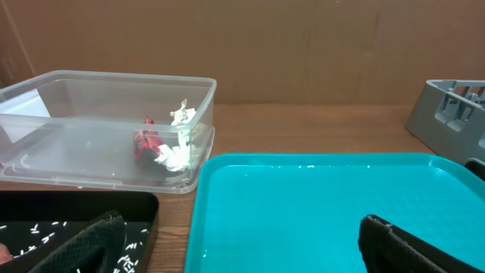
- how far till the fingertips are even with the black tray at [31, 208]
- 5.7 in
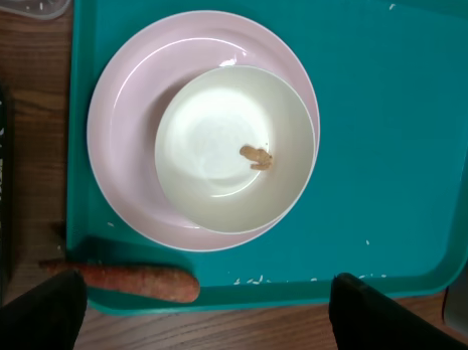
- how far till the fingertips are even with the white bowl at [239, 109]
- 7.5 in
